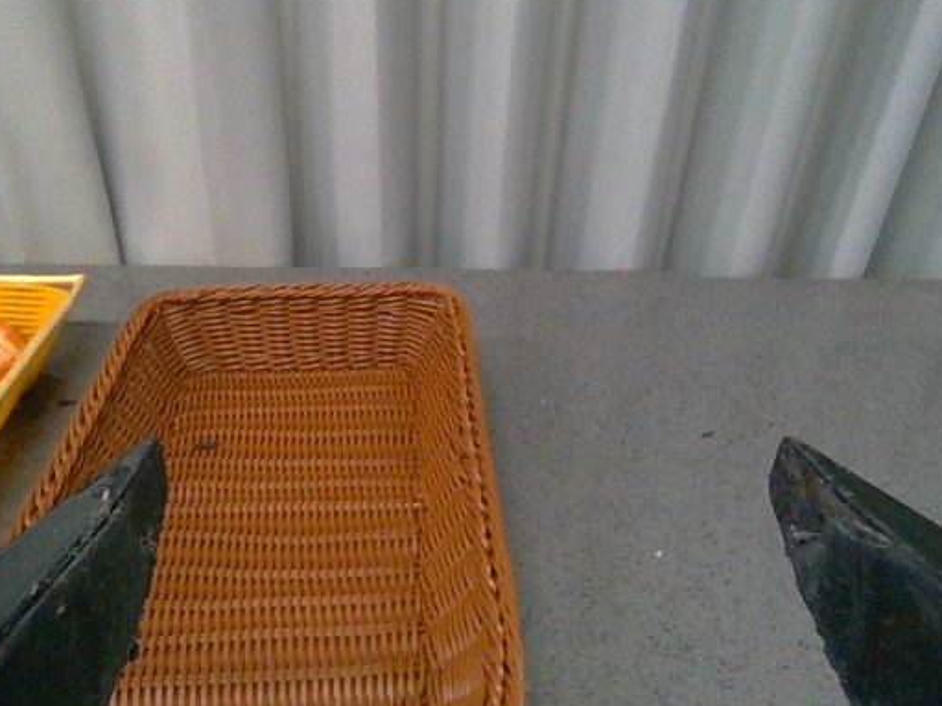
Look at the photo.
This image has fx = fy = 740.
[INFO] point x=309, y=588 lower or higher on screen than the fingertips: lower
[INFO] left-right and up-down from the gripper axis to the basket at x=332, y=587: left: 0.041 meters / down: 0.264 meters
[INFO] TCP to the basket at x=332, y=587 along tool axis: 0.184 meters
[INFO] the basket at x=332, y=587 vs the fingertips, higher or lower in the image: lower
